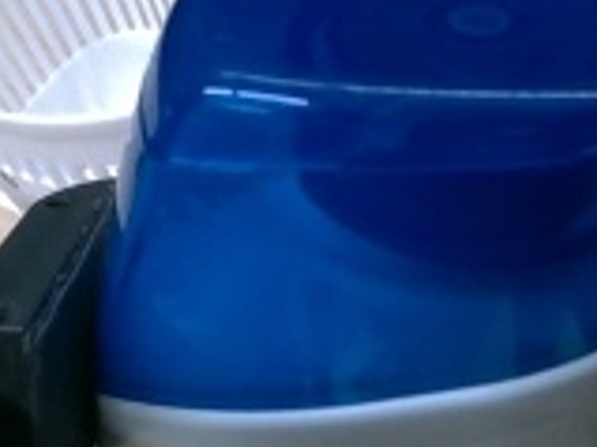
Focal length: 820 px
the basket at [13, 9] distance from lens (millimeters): 299
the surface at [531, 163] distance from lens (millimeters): 59
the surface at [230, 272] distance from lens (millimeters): 65
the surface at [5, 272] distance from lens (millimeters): 76
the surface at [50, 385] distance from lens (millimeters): 71
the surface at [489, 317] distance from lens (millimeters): 63
